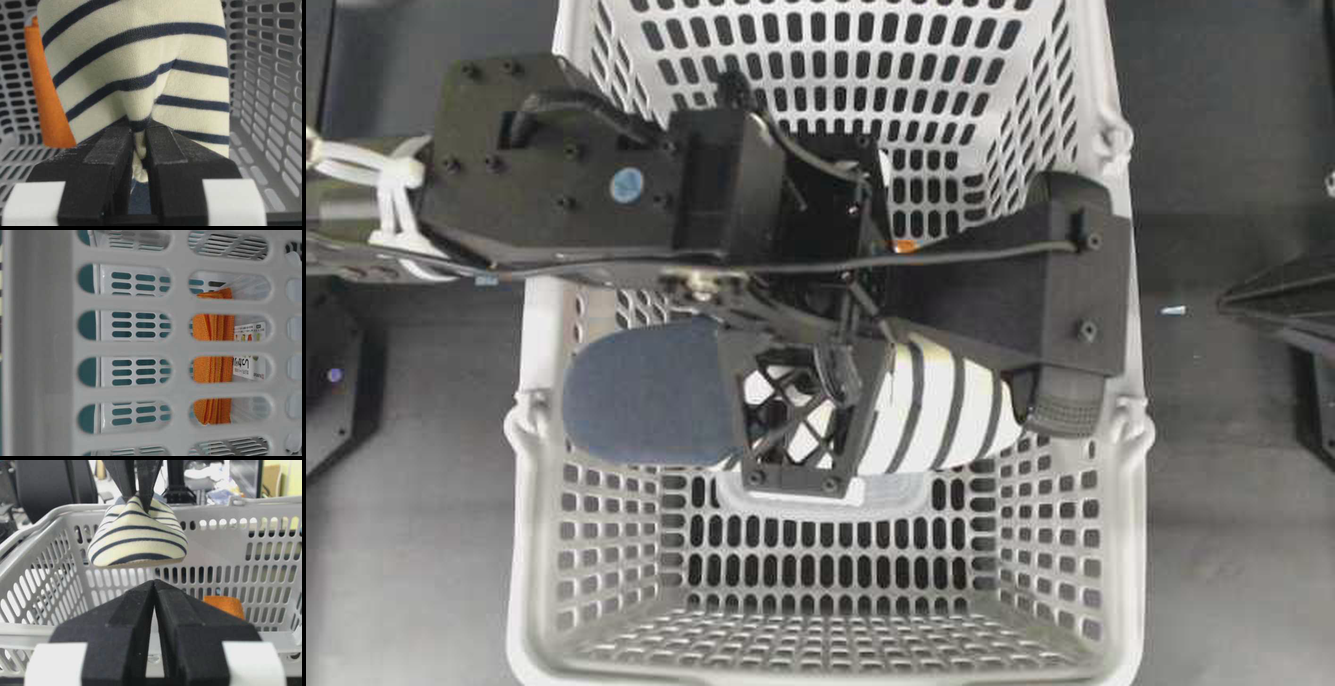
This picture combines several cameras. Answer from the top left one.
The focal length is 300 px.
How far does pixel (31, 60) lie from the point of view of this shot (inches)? 12.3 in
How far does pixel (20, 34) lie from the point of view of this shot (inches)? 13.8 in
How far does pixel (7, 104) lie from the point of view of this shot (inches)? 14.9 in
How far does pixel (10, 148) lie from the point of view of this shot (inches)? 15.3 in
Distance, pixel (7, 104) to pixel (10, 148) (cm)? 5.7 cm
